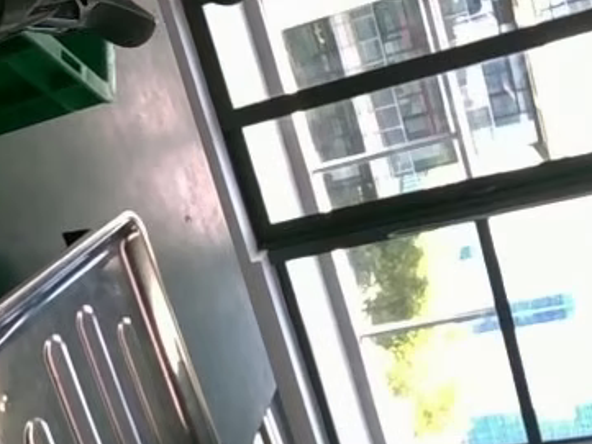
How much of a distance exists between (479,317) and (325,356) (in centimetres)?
74.4

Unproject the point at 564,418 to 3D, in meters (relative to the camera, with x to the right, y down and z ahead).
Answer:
(1.196, 0.882, 3.333)

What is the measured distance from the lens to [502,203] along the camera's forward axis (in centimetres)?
310.9

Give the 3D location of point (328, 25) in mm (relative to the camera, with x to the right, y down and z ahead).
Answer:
(134, -849, 3063)

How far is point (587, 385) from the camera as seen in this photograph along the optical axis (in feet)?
10.747

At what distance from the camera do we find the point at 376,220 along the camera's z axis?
3239 mm

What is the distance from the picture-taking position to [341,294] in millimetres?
3405

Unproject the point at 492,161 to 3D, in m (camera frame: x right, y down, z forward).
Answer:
(0.828, -0.261, 3.108)

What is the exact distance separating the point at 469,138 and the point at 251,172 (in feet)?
3.174

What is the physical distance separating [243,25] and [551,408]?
2.207m

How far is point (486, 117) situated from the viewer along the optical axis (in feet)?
10.057

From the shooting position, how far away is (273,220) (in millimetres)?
3333

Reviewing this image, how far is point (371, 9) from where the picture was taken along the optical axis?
301.8 cm

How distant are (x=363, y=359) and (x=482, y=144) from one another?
1158 millimetres

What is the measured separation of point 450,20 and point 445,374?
1.606m

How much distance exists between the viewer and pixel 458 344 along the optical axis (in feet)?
11.037

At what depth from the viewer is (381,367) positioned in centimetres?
346.6

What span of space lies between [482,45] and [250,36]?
3.235 ft
